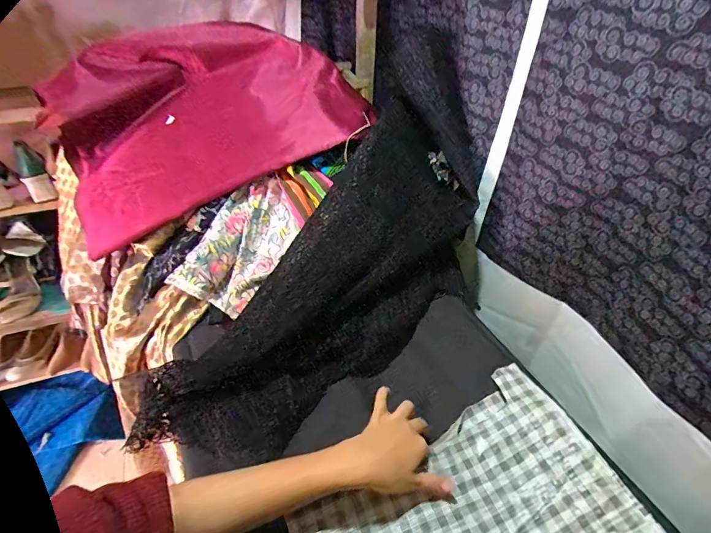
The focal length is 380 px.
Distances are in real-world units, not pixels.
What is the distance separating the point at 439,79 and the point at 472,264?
393mm

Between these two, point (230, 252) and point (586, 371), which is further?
point (586, 371)

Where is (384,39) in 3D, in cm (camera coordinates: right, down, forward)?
(7.8, -60.5, 100.1)

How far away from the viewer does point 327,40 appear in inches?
53.20

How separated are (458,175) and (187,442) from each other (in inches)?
25.67

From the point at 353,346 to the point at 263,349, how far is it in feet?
0.465

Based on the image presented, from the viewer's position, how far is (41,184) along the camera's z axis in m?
0.902

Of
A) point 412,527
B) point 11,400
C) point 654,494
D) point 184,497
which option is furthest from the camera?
point 11,400

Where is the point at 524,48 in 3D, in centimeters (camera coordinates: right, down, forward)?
(27.4, -35.3, 60.9)

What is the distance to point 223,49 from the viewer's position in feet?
2.348

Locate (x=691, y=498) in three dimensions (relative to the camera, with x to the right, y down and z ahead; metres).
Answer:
(0.519, 0.358, 0.580)

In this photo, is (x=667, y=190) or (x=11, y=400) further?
(x=11, y=400)

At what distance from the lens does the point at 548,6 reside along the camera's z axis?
551 mm

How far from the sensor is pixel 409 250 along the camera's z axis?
612 mm

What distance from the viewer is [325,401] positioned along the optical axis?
1.702 ft

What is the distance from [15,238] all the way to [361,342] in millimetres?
1032

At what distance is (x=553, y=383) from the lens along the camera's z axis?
31.59 inches

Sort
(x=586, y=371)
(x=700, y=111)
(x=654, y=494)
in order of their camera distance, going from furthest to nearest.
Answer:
(x=586, y=371)
(x=654, y=494)
(x=700, y=111)

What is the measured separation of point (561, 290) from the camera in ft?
2.332

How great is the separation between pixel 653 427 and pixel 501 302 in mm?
330

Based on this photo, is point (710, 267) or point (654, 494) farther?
point (654, 494)

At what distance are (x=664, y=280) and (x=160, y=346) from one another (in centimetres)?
76.4

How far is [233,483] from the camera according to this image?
1.224 ft
